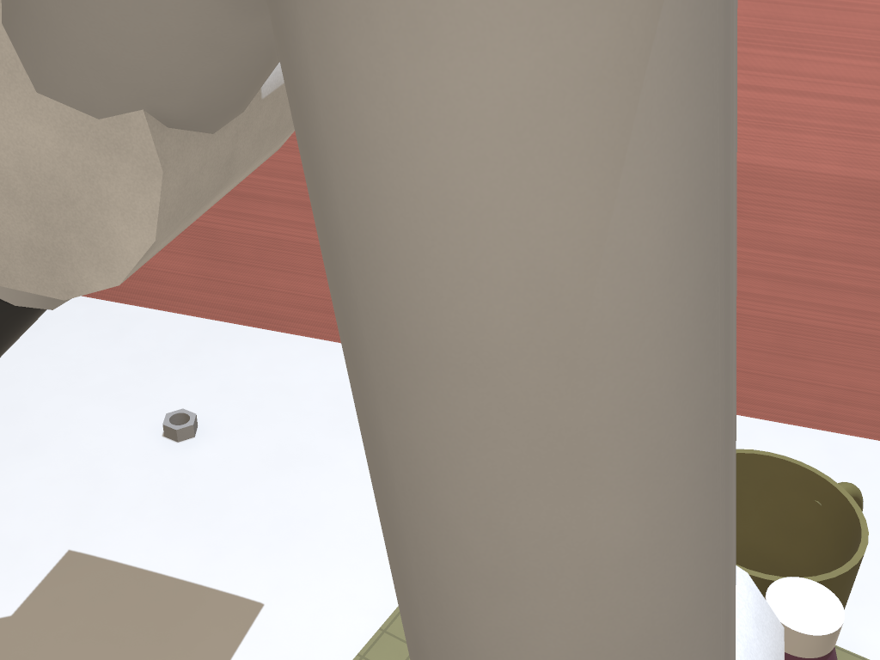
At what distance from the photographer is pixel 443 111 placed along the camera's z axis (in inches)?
5.97

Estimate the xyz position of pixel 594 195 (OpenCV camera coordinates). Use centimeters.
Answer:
(2.4, -2.1, 15.8)

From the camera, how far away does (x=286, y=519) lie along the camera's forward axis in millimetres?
593

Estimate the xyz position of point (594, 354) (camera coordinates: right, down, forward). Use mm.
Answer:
(26, 4, 172)

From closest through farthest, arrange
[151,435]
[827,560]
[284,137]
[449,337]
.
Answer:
[449,337], [284,137], [827,560], [151,435]

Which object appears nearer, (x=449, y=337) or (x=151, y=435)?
(x=449, y=337)

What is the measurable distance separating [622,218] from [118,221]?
0.18 metres

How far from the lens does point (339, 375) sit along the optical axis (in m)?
0.71

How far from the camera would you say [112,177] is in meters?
0.29

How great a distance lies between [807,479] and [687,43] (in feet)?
1.27

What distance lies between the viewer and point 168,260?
3.052ft

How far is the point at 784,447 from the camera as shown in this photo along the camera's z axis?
2.180 ft

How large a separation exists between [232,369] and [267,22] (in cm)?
49.7

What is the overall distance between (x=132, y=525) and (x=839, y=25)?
548 mm

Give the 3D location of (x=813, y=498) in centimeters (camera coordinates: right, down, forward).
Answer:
(18.2, 8.2, 50.0)

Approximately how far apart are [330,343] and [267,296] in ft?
0.63

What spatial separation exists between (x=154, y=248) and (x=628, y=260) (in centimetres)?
18.7

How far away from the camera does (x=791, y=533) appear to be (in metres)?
0.52

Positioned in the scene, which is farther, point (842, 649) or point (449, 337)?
point (842, 649)

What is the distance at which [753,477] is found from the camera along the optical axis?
512 mm

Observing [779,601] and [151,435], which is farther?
[151,435]

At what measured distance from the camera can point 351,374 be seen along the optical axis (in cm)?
20.4

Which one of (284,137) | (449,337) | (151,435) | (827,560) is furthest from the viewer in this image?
(151,435)
